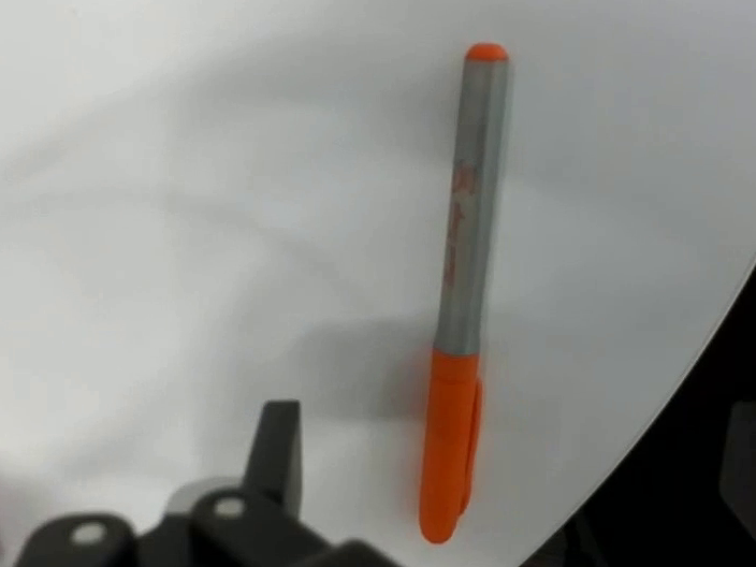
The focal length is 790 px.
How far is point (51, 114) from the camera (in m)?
0.180
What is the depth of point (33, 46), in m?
0.173
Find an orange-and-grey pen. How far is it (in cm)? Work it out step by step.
Position in the image: (454, 380)
Edge pixels: (442, 541), (487, 43)
Apparent size = sqrt((487 - 442)^2 + (541 - 43)^2) = 500 px
True size: about 13.8 cm
Depth = focal length * true size / apparent size = 790 * 13.8 / 500 = 21.8 cm
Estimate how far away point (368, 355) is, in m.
0.215
